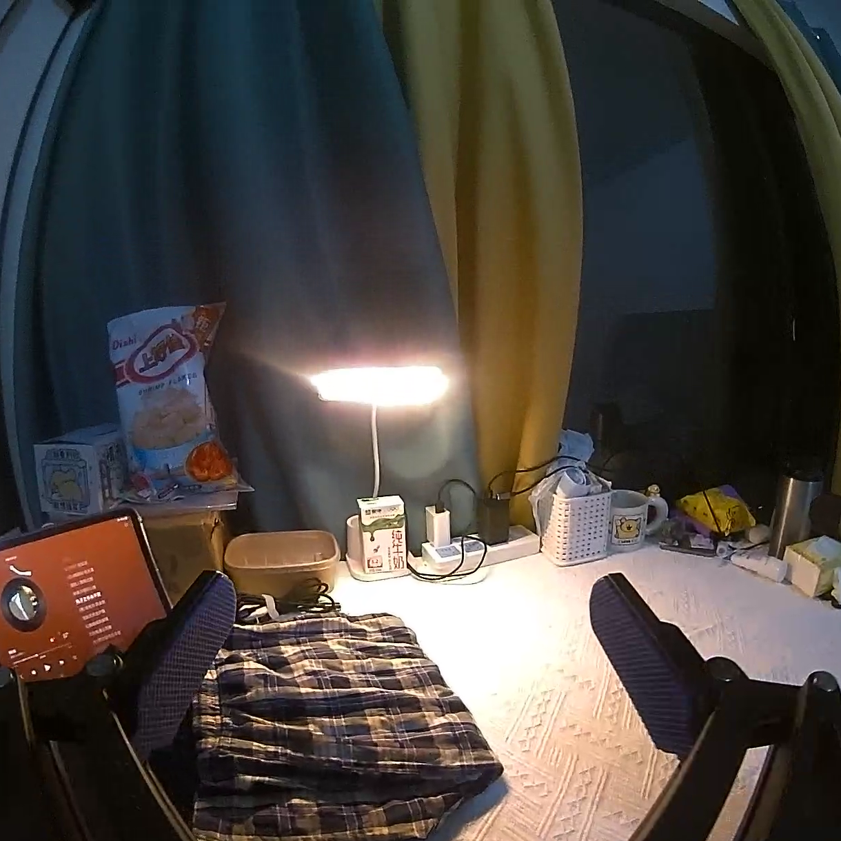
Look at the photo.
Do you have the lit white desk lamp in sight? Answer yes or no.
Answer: yes
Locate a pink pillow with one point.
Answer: no pink pillow in view
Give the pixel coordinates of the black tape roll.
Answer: black tape roll not visible
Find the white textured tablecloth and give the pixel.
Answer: (555, 724)
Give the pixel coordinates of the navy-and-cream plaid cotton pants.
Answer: (320, 717)
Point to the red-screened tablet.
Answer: (65, 600)
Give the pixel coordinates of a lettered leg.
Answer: no lettered leg visible
